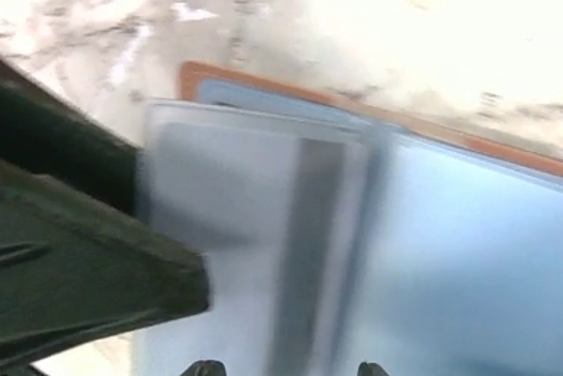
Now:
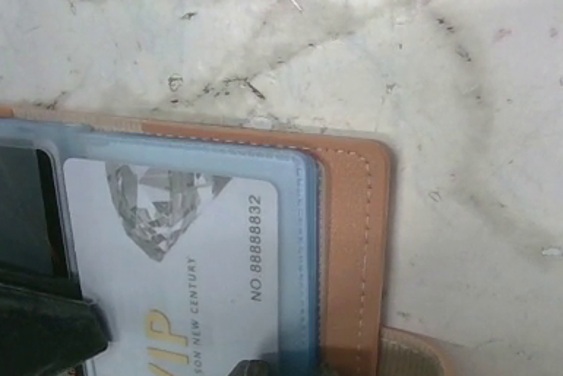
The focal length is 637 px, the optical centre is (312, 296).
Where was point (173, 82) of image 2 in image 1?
[487, 97]
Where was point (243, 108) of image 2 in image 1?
[556, 135]
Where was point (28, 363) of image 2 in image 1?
moved
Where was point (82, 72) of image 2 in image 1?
[398, 73]
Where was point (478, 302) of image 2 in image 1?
out of view
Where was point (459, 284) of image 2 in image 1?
out of view
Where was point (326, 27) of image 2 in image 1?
out of view
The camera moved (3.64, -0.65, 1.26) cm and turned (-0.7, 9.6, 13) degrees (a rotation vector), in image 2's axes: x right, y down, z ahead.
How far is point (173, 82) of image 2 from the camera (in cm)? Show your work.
In image 1: (487, 97)
Lens distortion: small
With the camera's turn undone = (487, 97) rotated by (0.7, -9.6, -13) degrees = (329, 72)
Disparity in x = 329 - 173 = 156 px
Pixels from centre = 329 - 312 = 17 px
Depth = (focal length · move right - pixels from centre · move ahead) / disparity = (637 · 3.64 - 17 · 1.26) / 156 = (2318.68 - 21.42) / 156 = 2297.26 / 156 = 14.7 cm
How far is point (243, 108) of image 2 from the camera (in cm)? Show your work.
In image 1: (556, 135)
Lens distortion: small
With the camera's turn undone = (556, 135) rotated by (0.7, -9.6, -13) degrees = (401, 97)
Disparity in x = 401 - 243 = 158 px
Pixels from centre = 401 - 312 = 89 px
Depth = (focal length · move right - pixels from centre · move ahead) / disparity = (637 · 3.64 - 89 · 1.26) / 158 = (2318.68 - 112.14) / 158 = 2206.54 / 158 = 14.0 cm
